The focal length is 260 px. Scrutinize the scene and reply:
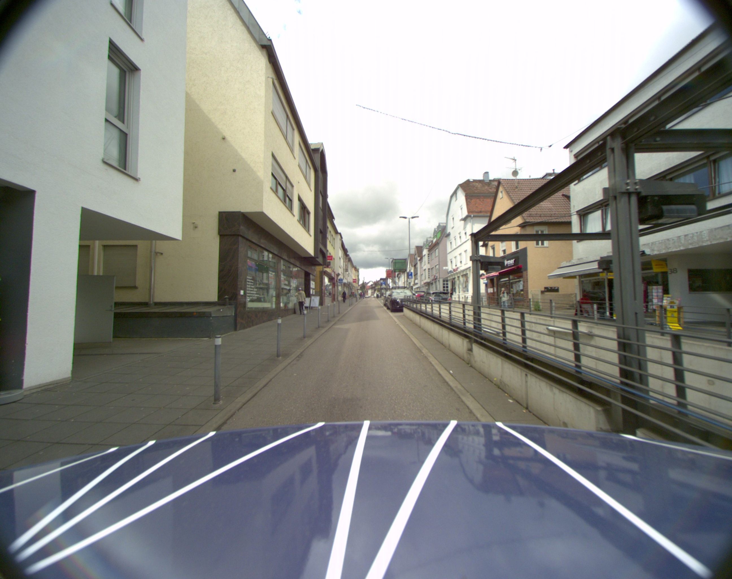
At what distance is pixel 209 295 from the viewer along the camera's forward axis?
9317 millimetres

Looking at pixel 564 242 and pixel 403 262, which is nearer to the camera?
pixel 564 242

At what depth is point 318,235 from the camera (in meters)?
18.4

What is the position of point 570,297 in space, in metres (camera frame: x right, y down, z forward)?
(15.34, 0.37, 19.41)

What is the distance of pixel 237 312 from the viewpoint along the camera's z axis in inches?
367

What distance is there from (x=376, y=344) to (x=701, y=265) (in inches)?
524

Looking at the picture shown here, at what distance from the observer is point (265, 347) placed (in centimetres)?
769

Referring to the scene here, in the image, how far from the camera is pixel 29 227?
3.72 metres

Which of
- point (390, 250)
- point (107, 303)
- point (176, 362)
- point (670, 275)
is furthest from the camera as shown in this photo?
point (390, 250)

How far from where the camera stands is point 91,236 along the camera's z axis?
552cm

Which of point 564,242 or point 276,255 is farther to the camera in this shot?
point 276,255

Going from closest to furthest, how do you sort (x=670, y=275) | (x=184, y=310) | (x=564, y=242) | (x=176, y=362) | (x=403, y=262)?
(x=564, y=242) < (x=176, y=362) < (x=184, y=310) < (x=670, y=275) < (x=403, y=262)

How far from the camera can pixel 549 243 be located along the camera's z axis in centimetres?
491

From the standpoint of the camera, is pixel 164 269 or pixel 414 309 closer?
pixel 164 269

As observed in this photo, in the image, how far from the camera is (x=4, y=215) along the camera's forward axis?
143 inches

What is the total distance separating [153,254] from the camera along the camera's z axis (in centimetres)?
927

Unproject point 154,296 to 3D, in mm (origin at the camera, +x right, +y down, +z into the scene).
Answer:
(-7695, 134, 9306)

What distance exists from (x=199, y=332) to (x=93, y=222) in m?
4.05

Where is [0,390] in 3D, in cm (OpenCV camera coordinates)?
(-504, 134, 353)

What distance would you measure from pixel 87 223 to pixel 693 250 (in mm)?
16972

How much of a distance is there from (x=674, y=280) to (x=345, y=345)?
13.3 meters

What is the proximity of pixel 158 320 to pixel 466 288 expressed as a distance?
31.5 m

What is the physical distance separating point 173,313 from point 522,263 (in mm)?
22549
